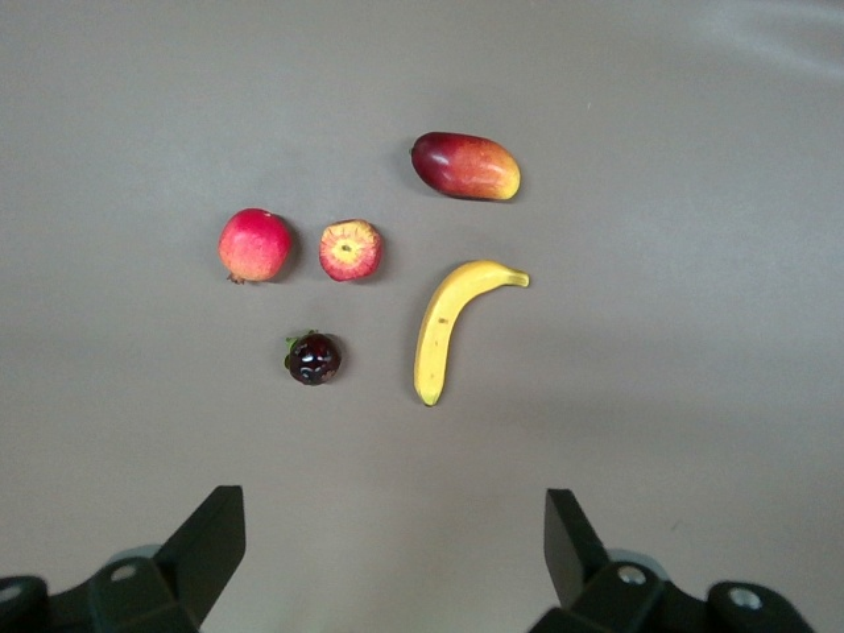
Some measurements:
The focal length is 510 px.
So that the arms' paths don't cross, which object should the left-hand arm in the image handle, the dark fruit located at (x=311, y=361) or the banana? the dark fruit
If you subtract the horizontal image position of the banana from that of the pinkish-red round fruit located at (x=253, y=247), measured from the left edge, is the result positive? no
With image rows numbered from the top starting at zero, is the row number of the dark fruit located at (x=311, y=361) larger than that of the apple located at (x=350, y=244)? yes
